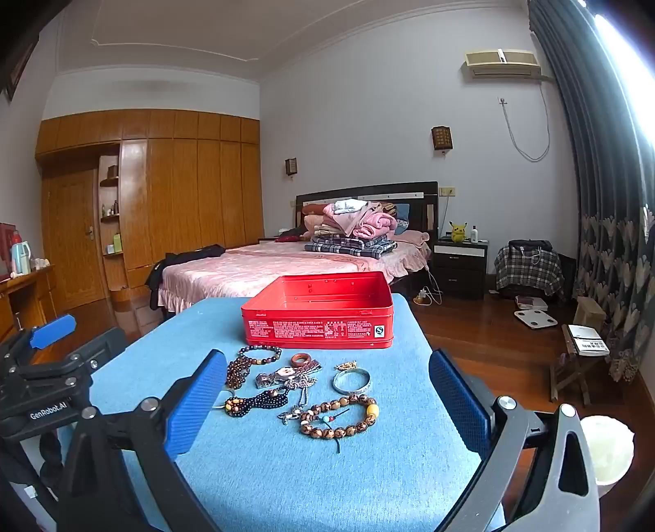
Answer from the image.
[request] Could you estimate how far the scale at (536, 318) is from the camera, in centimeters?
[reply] 131.9 centimeters
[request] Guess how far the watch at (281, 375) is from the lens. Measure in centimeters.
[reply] 30.6 centimeters
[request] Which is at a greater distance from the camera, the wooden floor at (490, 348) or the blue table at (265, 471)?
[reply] the wooden floor
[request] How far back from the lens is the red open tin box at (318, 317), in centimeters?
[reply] 37.1 centimeters
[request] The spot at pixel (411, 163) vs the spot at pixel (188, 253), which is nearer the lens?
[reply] the spot at pixel (188, 253)
